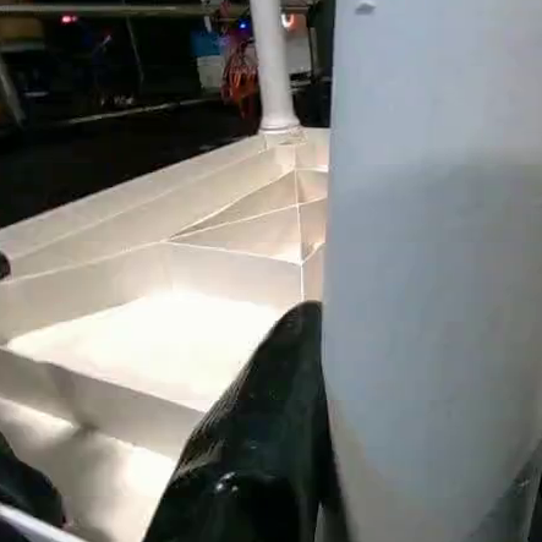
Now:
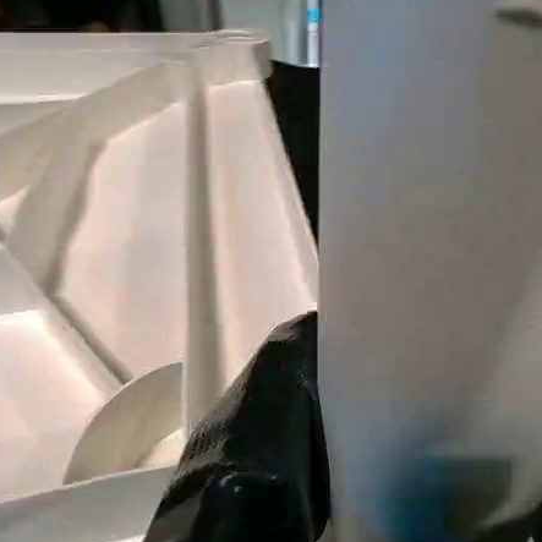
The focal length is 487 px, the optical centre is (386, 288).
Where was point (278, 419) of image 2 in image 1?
on the gripper
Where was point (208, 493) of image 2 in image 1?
on the gripper
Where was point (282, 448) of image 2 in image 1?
on the gripper
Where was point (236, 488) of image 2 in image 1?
on the gripper
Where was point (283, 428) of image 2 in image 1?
on the gripper
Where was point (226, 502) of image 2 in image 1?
on the gripper
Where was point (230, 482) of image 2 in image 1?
on the gripper
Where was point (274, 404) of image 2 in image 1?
on the gripper
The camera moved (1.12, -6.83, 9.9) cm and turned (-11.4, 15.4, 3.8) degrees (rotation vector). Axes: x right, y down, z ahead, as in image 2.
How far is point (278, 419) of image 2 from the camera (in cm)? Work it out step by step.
In image 1: it moves with the camera, so can't triangulate
Depth ≈ 6.2 cm
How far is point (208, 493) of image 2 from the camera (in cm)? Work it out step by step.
In image 1: it moves with the camera, so can't triangulate
Depth ≈ 5.2 cm
